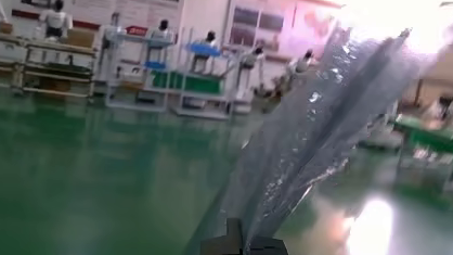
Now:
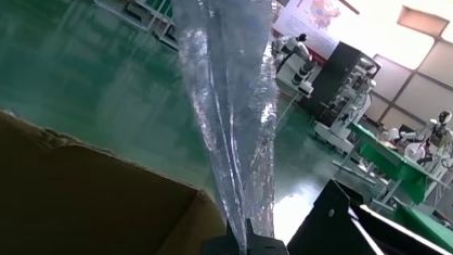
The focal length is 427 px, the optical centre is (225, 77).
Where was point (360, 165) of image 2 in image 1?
[416, 153]
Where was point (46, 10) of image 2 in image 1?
[66, 136]
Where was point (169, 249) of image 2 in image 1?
out of view
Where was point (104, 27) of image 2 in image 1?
[124, 127]
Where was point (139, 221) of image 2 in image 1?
out of view
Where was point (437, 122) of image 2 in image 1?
out of view
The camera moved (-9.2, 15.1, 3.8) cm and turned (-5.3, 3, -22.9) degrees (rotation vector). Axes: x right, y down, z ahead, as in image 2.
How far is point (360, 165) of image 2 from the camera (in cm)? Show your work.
In image 1: (416, 153)
Lens distortion: small
With the camera's turn undone = (416, 153) rotated by (5.3, -3, 22.9) degrees = (352, 174)
Disparity in y = 174 - 165 = 9 px, too small to triangulate
Estimated depth ≈ 653.2 cm
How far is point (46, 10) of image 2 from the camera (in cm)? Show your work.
In image 1: (66, 136)
Lens distortion: small
With the camera's turn undone = (66, 136) rotated by (5.3, -3, 22.9) degrees = (38, 26)
Disparity in y = 26 - 10 = 16 px
Pixels from centre = 26 - 77 = -51 px
Depth = (focal length × move down - pixels from centre × move ahead) / disparity = (427 × 15.1 - (-51) × 3.8) / 16 = (6447.7 - (-193.8)) / 16 = 6641.5 / 16 = 415.1 cm
